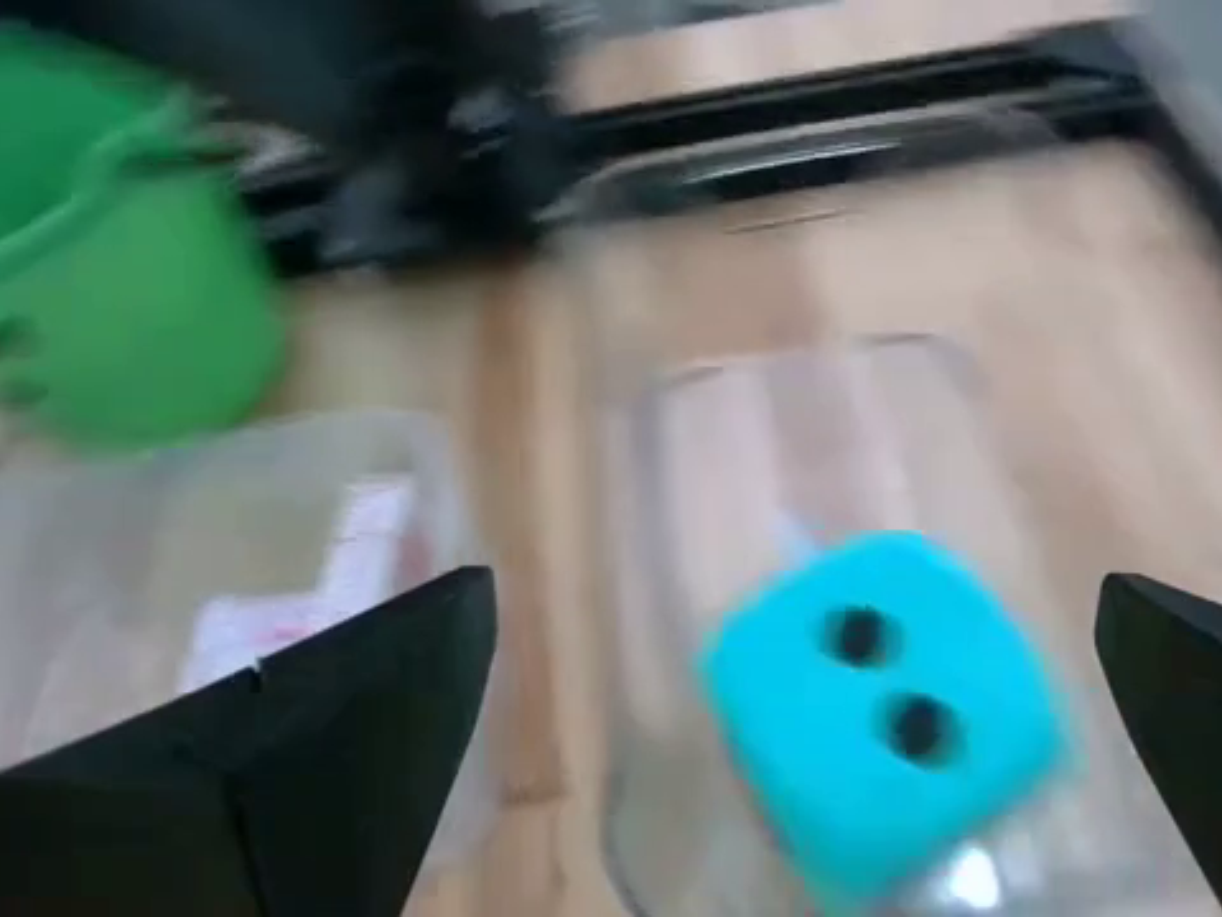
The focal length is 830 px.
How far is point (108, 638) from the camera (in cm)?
33.3
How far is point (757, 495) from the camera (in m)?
0.345
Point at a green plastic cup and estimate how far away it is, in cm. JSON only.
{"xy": [92, 284], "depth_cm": 28.9}
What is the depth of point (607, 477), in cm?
35.7
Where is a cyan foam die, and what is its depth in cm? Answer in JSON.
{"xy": [871, 676], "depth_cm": 21.2}
